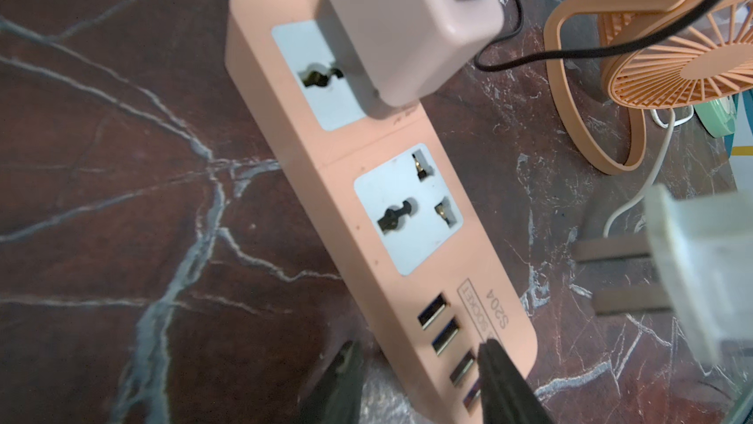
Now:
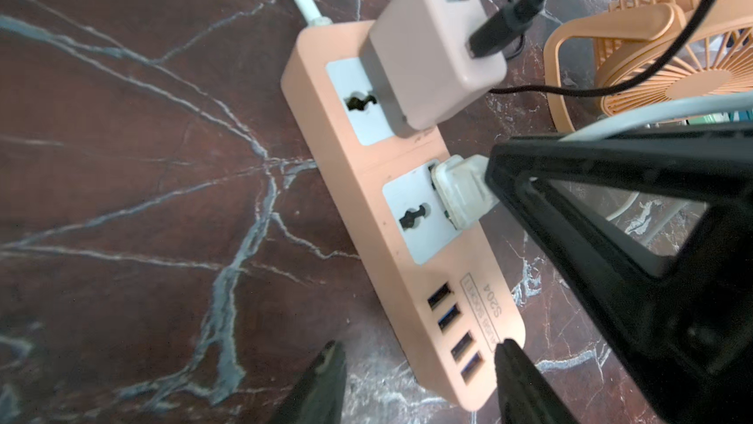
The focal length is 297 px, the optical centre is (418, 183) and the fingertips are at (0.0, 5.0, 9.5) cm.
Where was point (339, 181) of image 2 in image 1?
[302, 180]
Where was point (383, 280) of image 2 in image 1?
[362, 299]
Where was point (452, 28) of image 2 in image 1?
out of view
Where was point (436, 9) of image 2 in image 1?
out of view
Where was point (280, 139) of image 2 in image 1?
[229, 135]
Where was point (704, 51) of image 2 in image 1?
[728, 21]
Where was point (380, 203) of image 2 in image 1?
[352, 202]
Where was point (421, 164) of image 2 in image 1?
[402, 150]
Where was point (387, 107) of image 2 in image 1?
[355, 81]
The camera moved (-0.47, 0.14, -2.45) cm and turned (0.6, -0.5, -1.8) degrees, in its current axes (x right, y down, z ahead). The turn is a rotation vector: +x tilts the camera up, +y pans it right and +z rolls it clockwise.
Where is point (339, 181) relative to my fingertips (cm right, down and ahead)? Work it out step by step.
Match in image 1: (302, 180)
Lens distortion: small
Corrected for the turn = (302, 180) rotated by (-0.6, 0.5, 1.8) degrees = (305, 180)
Disparity in x = 305 - 339 = -34 px
Pixels from centre = 305 - 418 = -113 px
Depth = (focal length · move right - pixels from centre · move ahead) / disparity = (297 · (-0.47) - (-113) · (-2.45)) / (-34) = (-139.59 - 276.85) / (-34) = -416.44 / (-34) = 12.2 cm
Right of the camera = (x - centre x) · depth / focal length = (339 - 418) · 12.2 / 297 = -3.2 cm
Down from the camera = (y - centre y) · depth / focal length = (181 - 183) · 12.2 / 297 = -0.1 cm
From the fingertips = (right, down, depth) - fingertips = (-3.2, -0.1, 12.2) - (0.0, 5.0, 9.5) = (-3.2, -5.1, 2.7) cm
Is that point where the fingertips would close? no
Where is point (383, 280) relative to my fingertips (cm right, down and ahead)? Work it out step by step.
Match in image 1: (362, 299)
Lens distortion: small
Corrected for the turn = (362, 299) rotated by (-0.6, 0.5, 1.8) degrees = (361, 301)
Disparity in x = 361 - 383 = -22 px
Pixels from centre = 361 - 418 = -57 px
Depth = (focal length · move right - pixels from centre · move ahead) / disparity = (297 · (-0.47) - (-57) · (-2.45)) / (-22) = (-139.59 - 139.65) / (-22) = -279.24 / (-22) = 12.7 cm
Right of the camera ≈ -1.5 cm
Down from the camera ≈ 3.9 cm
From the fingertips = (right, down, depth) - fingertips = (-1.5, 3.9, 12.7) - (0.0, 5.0, 9.5) = (-1.5, -1.1, 3.2) cm
Is that point where the fingertips would close? no
